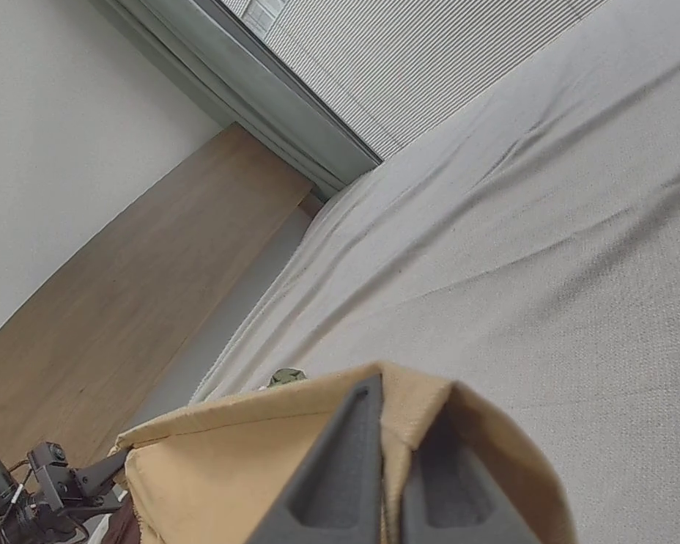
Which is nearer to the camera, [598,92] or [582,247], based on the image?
[582,247]

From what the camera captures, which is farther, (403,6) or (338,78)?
(338,78)

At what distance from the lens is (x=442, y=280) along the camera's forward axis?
0.43 meters

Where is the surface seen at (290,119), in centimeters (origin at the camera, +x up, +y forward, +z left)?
(49.5, 119.3, 17.3)

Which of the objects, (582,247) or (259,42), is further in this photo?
(259,42)

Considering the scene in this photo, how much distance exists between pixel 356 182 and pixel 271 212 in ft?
1.02

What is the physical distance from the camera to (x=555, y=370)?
230 mm

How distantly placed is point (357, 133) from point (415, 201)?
26.34 inches

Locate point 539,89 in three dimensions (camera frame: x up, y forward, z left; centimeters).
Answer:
(30.4, 54.8, -34.6)

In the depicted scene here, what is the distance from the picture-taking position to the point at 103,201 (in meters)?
1.08

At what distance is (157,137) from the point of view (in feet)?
4.05

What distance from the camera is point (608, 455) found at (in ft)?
0.55

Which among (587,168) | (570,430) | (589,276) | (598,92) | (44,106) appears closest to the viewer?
(570,430)

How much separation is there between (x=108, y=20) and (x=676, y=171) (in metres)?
1.80

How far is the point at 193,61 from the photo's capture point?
114.9 centimetres

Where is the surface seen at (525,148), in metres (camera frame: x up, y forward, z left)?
(0.159, 0.454, -0.249)

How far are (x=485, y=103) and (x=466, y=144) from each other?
0.18 metres

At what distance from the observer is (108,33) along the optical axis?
119.1 centimetres

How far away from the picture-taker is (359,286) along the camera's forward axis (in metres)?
0.60

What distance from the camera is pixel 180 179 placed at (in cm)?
116.6

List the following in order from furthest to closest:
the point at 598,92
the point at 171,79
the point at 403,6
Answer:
the point at 171,79 > the point at 403,6 > the point at 598,92

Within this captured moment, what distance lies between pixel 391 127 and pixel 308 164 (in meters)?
0.33

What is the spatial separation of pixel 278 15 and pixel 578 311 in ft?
4.12
